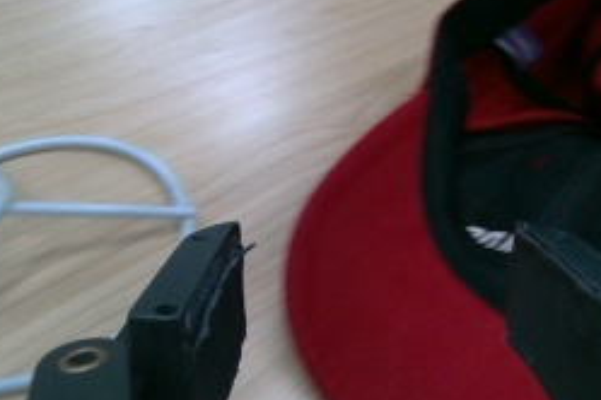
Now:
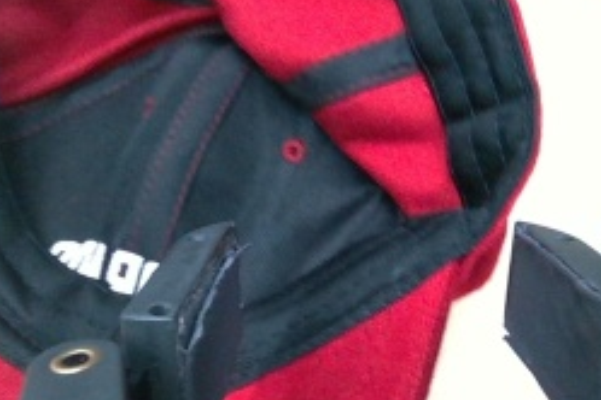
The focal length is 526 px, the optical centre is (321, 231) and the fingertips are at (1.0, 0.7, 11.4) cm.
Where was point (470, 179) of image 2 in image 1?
out of view
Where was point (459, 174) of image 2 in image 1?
out of view
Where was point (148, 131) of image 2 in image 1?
[537, 178]
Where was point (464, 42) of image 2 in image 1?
out of view
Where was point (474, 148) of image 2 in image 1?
out of view
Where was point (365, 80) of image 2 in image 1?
out of view
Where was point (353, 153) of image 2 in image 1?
out of view
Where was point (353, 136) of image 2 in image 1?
out of view
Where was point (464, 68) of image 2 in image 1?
out of view
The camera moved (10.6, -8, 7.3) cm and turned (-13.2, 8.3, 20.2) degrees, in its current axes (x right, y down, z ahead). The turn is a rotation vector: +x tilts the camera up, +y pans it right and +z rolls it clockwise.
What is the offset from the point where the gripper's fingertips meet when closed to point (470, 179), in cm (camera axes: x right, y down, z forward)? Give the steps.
Match in image 1: out of view, so can't triangulate
Estimated depth: about 16.4 cm
Right of the camera = (x - centre x) * depth / focal length = (470 - 321) * 16.4 / 526 = 4.6 cm
Down from the camera = (y - centre y) * depth / focal length = (179 - 231) * 16.4 / 526 = -1.6 cm
Offset = (right, down, depth) - fingertips = (4.6, -1.6, 16.4) - (1.0, 0.7, 11.4) = (3.6, -2.3, 5.0) cm
Would the fingertips close on that exact spot? no
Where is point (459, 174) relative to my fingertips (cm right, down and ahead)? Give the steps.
Match in image 1: out of view, so can't triangulate
Estimated depth: about 16.5 cm
Right of the camera = (x - centre x) * depth / focal length = (459 - 321) * 16.5 / 526 = 4.3 cm
Down from the camera = (y - centre y) * depth / focal length = (174 - 231) * 16.5 / 526 = -1.8 cm
Offset = (right, down, depth) - fingertips = (4.3, -1.8, 16.5) - (1.0, 0.7, 11.4) = (3.3, -2.5, 5.1) cm
Would the fingertips close on that exact spot? no
